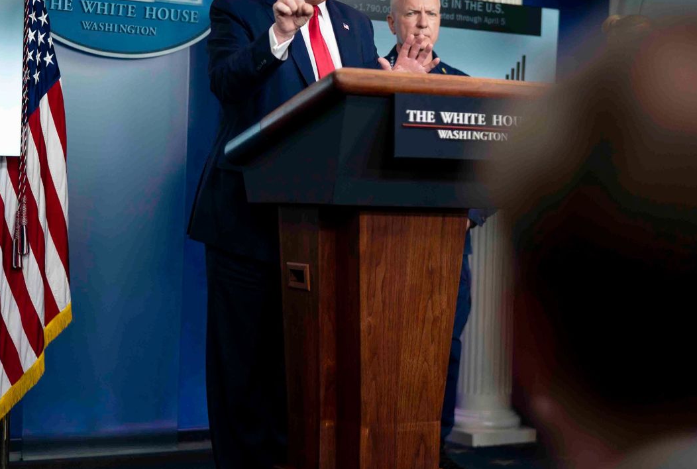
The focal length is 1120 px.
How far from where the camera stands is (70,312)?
375cm

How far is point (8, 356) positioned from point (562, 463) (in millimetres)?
3514

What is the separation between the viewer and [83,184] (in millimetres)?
4230

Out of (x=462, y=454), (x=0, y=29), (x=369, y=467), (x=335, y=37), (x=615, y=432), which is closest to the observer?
(x=615, y=432)

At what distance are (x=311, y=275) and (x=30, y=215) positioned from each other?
86.4 inches

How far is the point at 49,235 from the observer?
12.2 ft

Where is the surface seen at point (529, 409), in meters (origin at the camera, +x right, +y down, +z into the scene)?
(0.06, 0.06, 0.36)

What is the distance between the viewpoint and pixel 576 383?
346mm

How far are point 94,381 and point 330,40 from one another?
2.21m

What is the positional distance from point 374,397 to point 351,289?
0.56ft

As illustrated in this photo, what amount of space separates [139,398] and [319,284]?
2786 millimetres

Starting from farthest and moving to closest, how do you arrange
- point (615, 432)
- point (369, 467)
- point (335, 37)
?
1. point (335, 37)
2. point (369, 467)
3. point (615, 432)

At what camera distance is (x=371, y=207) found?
5.37 ft

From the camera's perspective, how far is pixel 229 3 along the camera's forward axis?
249cm

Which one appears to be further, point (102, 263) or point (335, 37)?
point (102, 263)

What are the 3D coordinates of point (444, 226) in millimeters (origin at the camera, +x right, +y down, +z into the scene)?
(148, -12, 1713)

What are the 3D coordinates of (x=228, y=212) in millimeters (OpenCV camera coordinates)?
(-262, -47, 2445)

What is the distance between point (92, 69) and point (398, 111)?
9.41 feet

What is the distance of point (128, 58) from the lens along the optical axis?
14.0ft

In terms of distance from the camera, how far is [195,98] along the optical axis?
439 cm

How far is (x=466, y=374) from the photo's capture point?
476cm

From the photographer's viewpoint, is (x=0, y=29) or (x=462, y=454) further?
(x=462, y=454)

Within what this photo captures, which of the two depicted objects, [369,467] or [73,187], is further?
[73,187]
